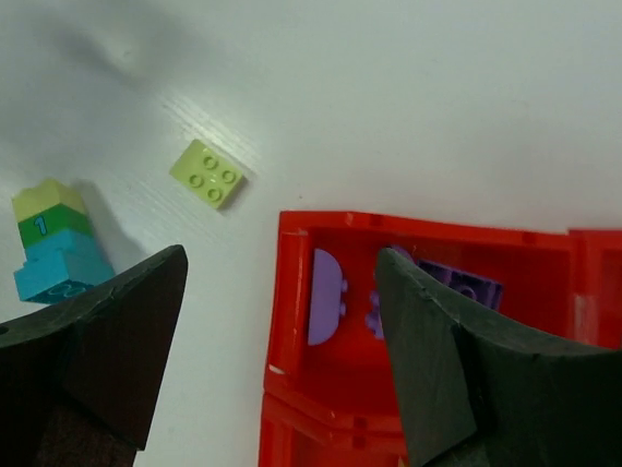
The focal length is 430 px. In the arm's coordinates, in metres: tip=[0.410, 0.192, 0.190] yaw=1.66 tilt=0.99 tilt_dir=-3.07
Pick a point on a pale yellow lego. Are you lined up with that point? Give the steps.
Pale yellow lego: pixel (35, 200)
Where the gripper would land, going straight down: (284, 253)
Offset right in the picture ≈ -0.163 m
Offset up in the picture ≈ 0.035 m
Picture right, in the arm's axes = (cos(yaw), sin(yaw)) = (cos(1.66), sin(1.66)) = (-0.089, 0.996)
Picture up, in the arm's axes = (-sin(yaw), cos(yaw)) = (-0.996, -0.089)
Move = offset right * picture right + offset up * picture up = -0.163 * (-0.089, 0.996) + 0.035 * (-0.996, -0.089) = (-0.020, -0.165) m
New position = tip + move = (0.410, 0.192) + (-0.020, -0.165) = (0.390, 0.027) m
Length of the move = sqrt((-0.020)^2 + (-0.165)^2) = 0.166 m
Lined up (within 0.02 m)? 0.166 >= 0.02, so no
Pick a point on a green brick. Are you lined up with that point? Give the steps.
Green brick: pixel (57, 218)
Where the gripper would land, going straight down: (284, 253)
Offset right in the picture ≈ -0.147 m
Offset up in the picture ≈ 0.022 m
Picture right, in the arm's axes = (cos(yaw), sin(yaw)) = (cos(1.66), sin(1.66)) = (-0.089, 0.996)
Picture up, in the arm's axes = (-sin(yaw), cos(yaw)) = (-0.996, -0.089)
Move = offset right * picture right + offset up * picture up = -0.147 * (-0.089, 0.996) + 0.022 * (-0.996, -0.089) = (-0.009, -0.148) m
New position = tip + move = (0.410, 0.192) + (-0.009, -0.148) = (0.401, 0.044) m
Length of the move = sqrt((-0.009)^2 + (-0.148)^2) = 0.148 m
Lined up (within 0.02 m)? 0.148 >= 0.02, so no
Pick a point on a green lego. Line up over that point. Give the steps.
Green lego: pixel (204, 171)
Where the gripper would land, going straight down: (284, 253)
Offset right in the picture ≈ -0.056 m
Offset up in the picture ≈ 0.057 m
Picture right, in the arm's axes = (cos(yaw), sin(yaw)) = (cos(1.66), sin(1.66)) = (-0.089, 0.996)
Picture up, in the arm's axes = (-sin(yaw), cos(yaw)) = (-0.996, -0.089)
Move = offset right * picture right + offset up * picture up = -0.056 * (-0.089, 0.996) + 0.057 * (-0.996, -0.089) = (-0.052, -0.061) m
New position = tip + move = (0.410, 0.192) + (-0.052, -0.061) = (0.358, 0.131) m
Length of the move = sqrt((-0.052)^2 + (-0.061)^2) = 0.080 m
Lined up before moving (within 0.02 m)? 0.080 >= 0.02, so no
